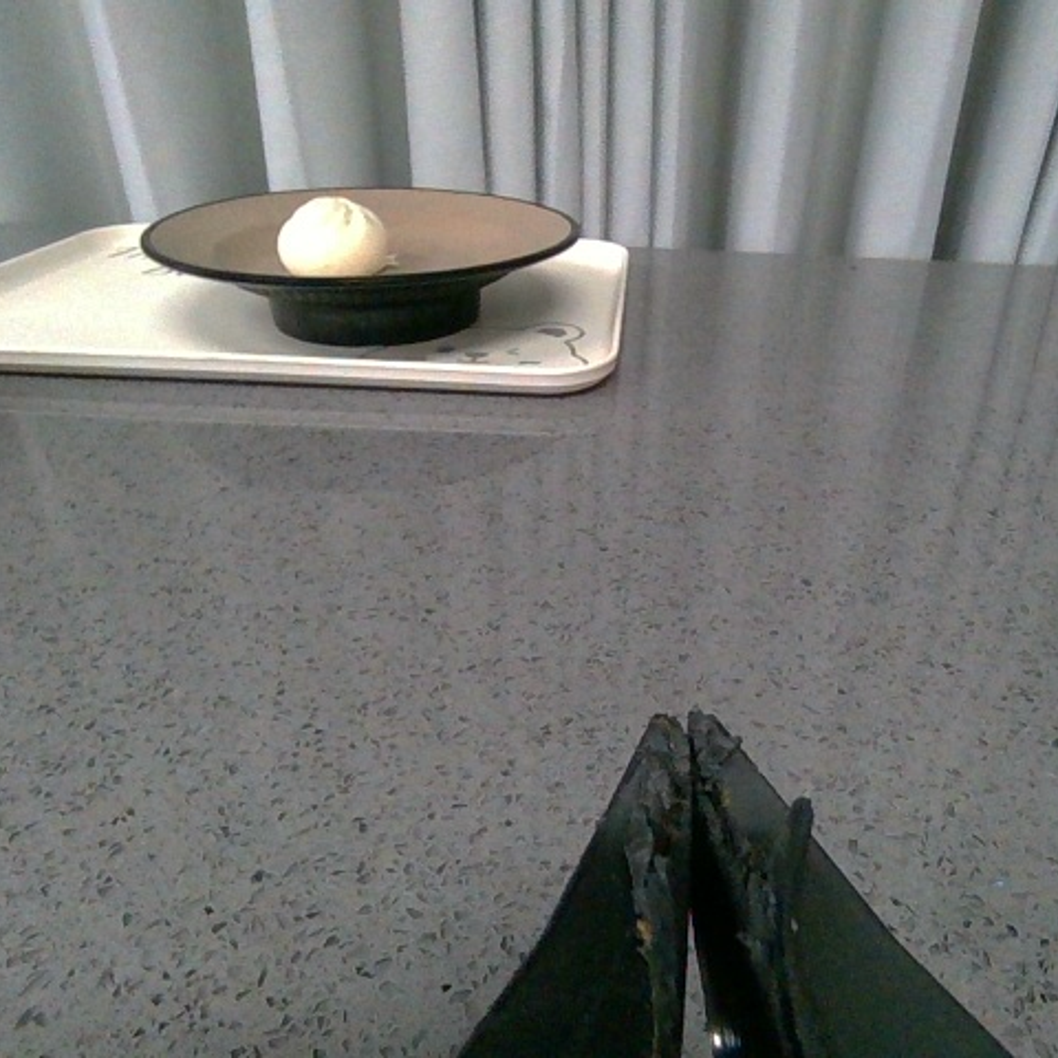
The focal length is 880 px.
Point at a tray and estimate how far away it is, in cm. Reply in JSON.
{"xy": [78, 307], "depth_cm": 49.9}
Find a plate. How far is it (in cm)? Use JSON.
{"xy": [455, 241], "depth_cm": 52.7}
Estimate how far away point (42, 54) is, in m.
0.668
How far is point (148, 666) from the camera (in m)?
0.228
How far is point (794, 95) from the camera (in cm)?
61.4
